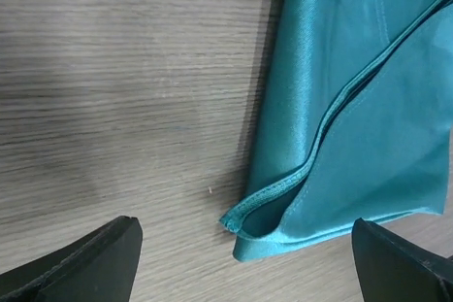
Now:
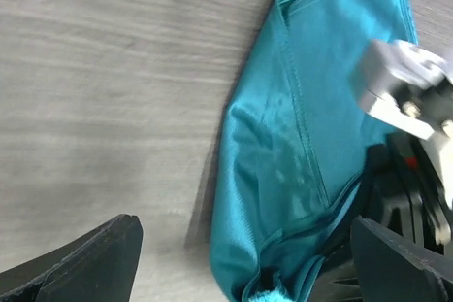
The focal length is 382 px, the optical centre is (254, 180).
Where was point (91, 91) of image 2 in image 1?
out of view
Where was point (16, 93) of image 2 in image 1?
out of view
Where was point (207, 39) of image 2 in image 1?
out of view
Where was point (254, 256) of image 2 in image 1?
moved
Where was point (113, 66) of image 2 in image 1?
out of view
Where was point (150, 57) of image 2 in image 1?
out of view
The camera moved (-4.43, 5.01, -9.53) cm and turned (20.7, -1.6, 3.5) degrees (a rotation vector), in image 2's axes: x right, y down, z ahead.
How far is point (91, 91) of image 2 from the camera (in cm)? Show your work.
In image 1: out of view, so can't triangulate
Estimated depth ≈ 18.8 cm
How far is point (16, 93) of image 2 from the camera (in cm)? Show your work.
In image 1: out of view, so can't triangulate
Estimated depth ≈ 16.9 cm
